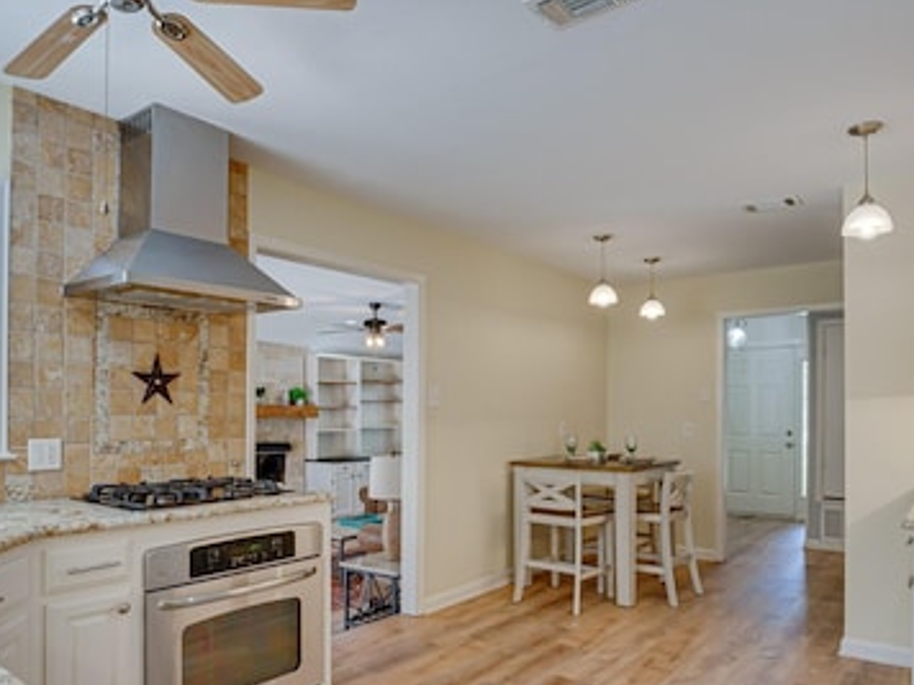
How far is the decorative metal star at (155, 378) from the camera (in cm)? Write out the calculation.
Edges: (156, 353), (156, 399)
Physical size ≈ 19.4 cm
Size in the image = 399 − 353 = 46 px
Focal length ≈ 700 px
Depth = focal length × physical size ÷ size in the image = 700 × 19.4 ÷ 46 = 295.2 cm
